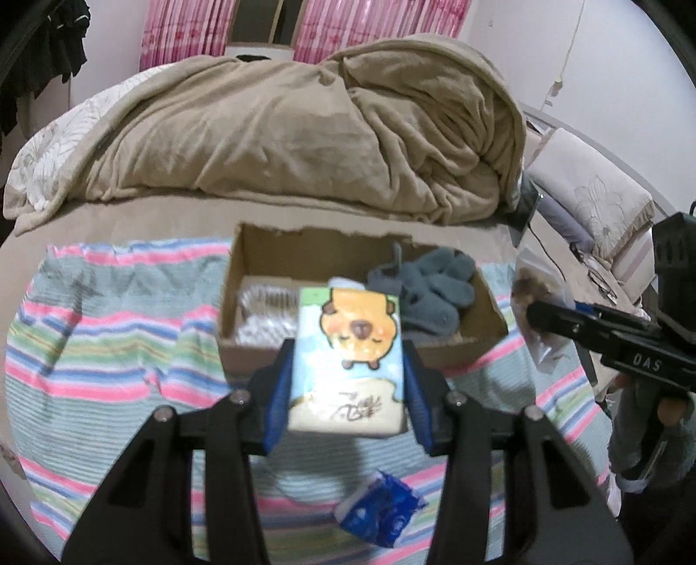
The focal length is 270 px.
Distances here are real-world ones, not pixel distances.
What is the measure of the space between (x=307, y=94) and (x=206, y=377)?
0.51m

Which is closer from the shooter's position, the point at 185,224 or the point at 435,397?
the point at 435,397

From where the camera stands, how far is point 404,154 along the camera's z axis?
1.452 feet

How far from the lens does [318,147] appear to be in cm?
39.2

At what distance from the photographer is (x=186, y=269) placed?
9.99 inches

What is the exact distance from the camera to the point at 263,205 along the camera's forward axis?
0.41 metres

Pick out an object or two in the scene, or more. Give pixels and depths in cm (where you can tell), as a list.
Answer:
- open brown cardboard box (244, 270)
- striped pastel towel (109, 339)
- small blue wrapped packet (383, 513)
- orange cartoon capybara (348, 348): 10.0 cm

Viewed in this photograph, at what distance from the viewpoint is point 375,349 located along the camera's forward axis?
10.2 centimetres

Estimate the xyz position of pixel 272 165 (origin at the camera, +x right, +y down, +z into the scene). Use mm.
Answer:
(-118, -185, 386)

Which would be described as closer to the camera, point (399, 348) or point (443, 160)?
point (399, 348)

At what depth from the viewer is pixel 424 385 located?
0.09 meters

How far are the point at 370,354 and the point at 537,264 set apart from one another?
14.0 centimetres

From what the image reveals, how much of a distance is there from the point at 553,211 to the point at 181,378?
1402mm

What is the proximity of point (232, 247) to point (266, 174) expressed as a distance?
246 mm

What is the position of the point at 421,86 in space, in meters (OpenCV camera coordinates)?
(0.141, -0.366, 0.389)

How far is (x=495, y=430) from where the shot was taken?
0.06 meters

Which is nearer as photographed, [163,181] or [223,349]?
[223,349]

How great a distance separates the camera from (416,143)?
429 mm
